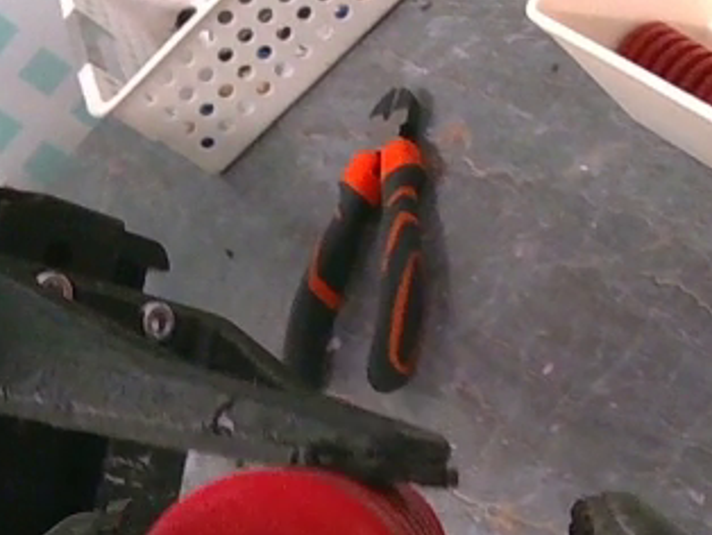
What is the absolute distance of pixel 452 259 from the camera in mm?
373

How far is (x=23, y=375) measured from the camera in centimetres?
11.6

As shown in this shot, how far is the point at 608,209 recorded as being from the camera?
0.34m

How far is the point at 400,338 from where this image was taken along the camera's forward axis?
1.153 ft

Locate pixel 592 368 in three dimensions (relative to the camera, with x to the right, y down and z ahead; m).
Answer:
(0.082, 0.035, 0.312)

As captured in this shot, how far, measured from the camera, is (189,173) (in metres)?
0.53

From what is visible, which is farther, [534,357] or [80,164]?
[80,164]

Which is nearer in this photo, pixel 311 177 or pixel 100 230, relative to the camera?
pixel 100 230

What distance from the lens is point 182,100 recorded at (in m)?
0.46

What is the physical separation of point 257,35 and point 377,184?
0.375 feet

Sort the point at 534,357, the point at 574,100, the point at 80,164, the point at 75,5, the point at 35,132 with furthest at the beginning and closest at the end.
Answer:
the point at 35,132 → the point at 80,164 → the point at 75,5 → the point at 574,100 → the point at 534,357

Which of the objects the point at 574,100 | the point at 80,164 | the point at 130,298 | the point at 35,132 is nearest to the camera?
the point at 130,298

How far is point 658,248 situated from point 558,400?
0.07 metres

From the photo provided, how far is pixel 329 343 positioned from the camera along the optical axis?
39.2 cm

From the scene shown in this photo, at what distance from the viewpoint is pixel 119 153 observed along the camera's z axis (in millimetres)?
594

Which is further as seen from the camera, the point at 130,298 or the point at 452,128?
the point at 452,128

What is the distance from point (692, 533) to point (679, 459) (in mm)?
23

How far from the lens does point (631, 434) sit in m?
0.29

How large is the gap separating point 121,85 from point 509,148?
23.4cm

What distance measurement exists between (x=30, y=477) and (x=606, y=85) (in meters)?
0.24

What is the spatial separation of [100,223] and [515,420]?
0.19 meters

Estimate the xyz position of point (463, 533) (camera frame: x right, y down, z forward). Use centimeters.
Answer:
(3.7, 9.3, 31.3)

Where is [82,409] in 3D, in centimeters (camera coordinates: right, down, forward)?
(-3.6, 1.8, 11.4)
